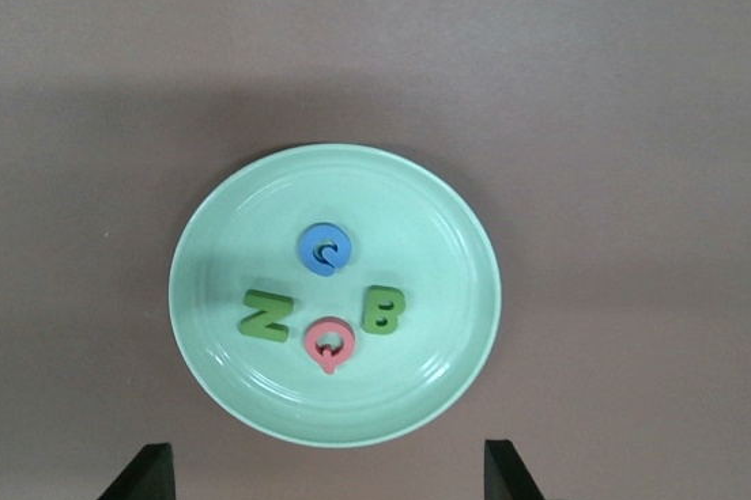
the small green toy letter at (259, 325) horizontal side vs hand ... left
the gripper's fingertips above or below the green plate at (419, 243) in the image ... below
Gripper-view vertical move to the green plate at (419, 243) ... up
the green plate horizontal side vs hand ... right
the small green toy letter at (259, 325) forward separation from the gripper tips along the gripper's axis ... 17 cm
